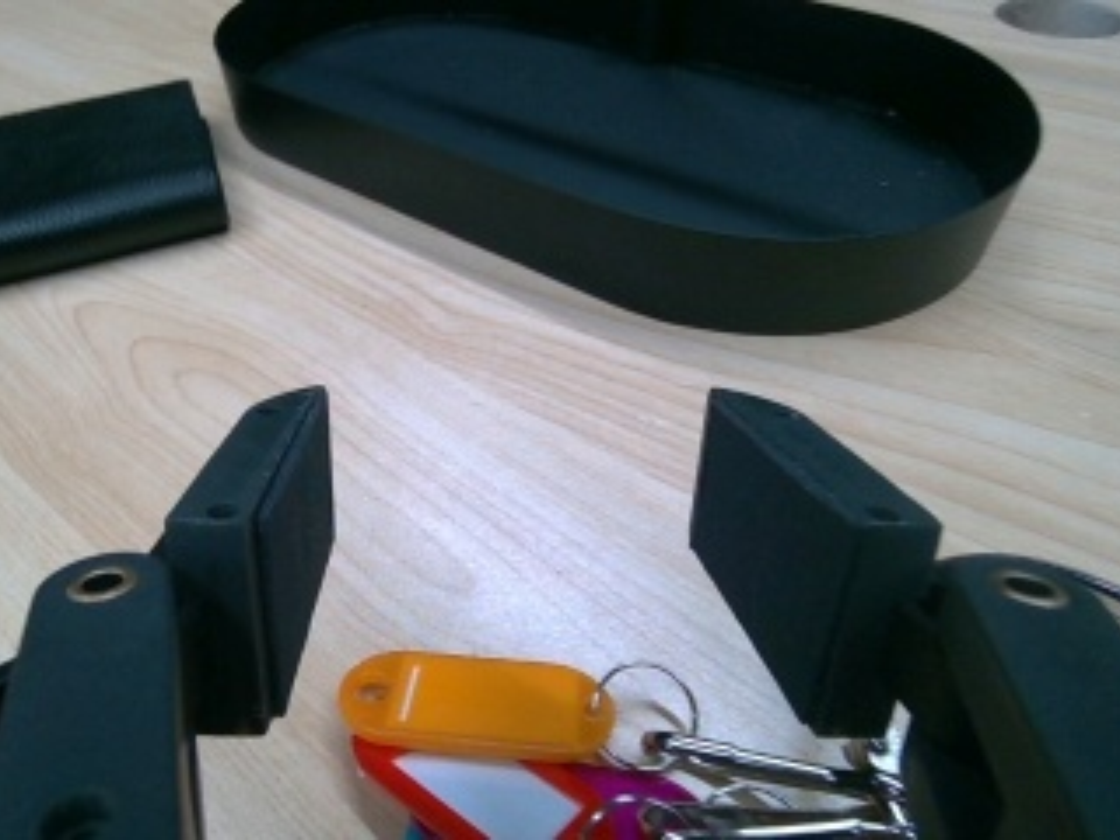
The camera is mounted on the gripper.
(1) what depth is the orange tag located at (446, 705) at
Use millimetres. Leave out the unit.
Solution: 130
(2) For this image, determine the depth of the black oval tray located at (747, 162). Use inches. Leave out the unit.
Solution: 10
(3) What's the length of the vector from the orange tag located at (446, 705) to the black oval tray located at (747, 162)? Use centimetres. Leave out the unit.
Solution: 21
